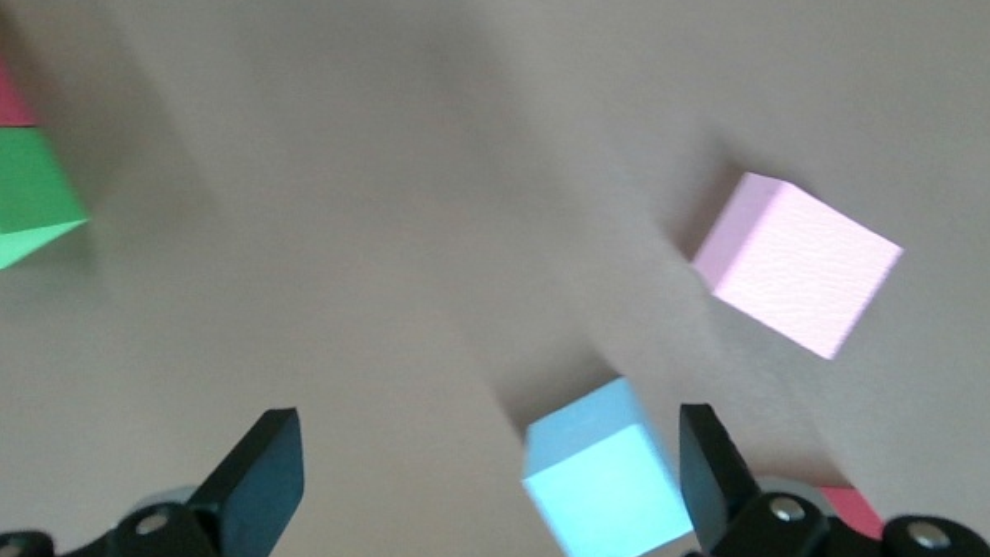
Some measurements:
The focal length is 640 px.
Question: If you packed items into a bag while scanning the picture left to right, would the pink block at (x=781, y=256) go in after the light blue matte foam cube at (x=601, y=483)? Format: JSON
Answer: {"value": "yes"}

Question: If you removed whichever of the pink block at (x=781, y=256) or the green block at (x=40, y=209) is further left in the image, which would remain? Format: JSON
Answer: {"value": "the pink block"}

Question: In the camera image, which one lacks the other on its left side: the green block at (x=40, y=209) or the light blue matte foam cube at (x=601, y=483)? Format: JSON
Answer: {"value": "the green block"}

